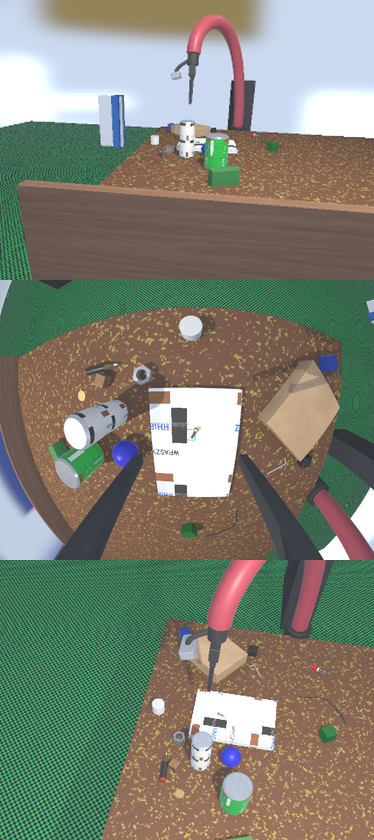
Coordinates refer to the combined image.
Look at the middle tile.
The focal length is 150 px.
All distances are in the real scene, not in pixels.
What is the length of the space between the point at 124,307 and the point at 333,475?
3.119 meters

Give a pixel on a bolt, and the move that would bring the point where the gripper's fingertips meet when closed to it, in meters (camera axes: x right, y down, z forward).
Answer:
[195,432], offset (0.012, -0.007, 0.162)

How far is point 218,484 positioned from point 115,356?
352mm

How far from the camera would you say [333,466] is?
1.232 metres

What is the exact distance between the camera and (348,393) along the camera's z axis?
984 mm

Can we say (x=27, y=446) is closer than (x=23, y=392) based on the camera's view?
No

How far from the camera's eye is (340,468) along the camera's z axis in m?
1.239

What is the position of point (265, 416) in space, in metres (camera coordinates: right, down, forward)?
(0.144, -0.007, 0.251)

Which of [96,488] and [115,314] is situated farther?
[115,314]

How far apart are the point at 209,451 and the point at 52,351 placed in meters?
0.474

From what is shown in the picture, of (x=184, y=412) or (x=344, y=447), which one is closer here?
(x=184, y=412)

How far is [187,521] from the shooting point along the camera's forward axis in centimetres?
37.1

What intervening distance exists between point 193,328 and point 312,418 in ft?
0.908

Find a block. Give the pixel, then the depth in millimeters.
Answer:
(102, 380), 252 millimeters

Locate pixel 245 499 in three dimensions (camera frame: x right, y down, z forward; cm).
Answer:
(15.3, 21.1, 33.7)

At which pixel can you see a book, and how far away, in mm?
(200, 453), 290 mm

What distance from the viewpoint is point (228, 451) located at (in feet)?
0.937

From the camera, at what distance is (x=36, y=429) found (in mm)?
329

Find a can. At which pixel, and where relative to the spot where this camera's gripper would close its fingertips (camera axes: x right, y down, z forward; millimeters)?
(94,423), offset (-129, -25, 69)

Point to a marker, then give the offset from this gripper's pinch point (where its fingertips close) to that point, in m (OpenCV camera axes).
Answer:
(98, 368), offset (-0.181, -0.132, 0.143)

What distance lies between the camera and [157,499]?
352mm

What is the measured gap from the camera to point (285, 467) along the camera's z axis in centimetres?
30.6

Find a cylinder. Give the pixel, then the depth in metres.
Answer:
(190, 328), 0.210 metres
